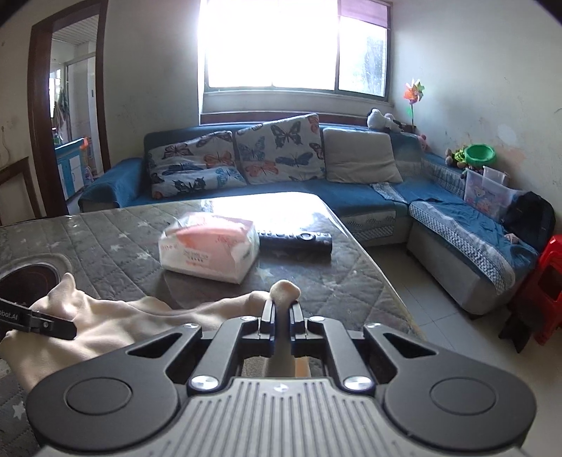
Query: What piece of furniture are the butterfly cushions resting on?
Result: The sofa
Query: Could you figure out which of point [369, 121] and the remote at [295, 241] is farther away?
Result: Point [369, 121]
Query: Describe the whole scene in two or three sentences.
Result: A black gripper reaches over a table with a dark cover, where a crumpled beige cloth, a tissue pack and a dark cylindrical object lie. Behind the table is a blue and grey corner sofa with cushions, below a bright window. A doorway is on the left, and a red plastic stool is on the right.
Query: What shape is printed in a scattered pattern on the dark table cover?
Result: Stars
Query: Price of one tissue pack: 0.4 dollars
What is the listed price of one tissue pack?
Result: 0.4 dollars
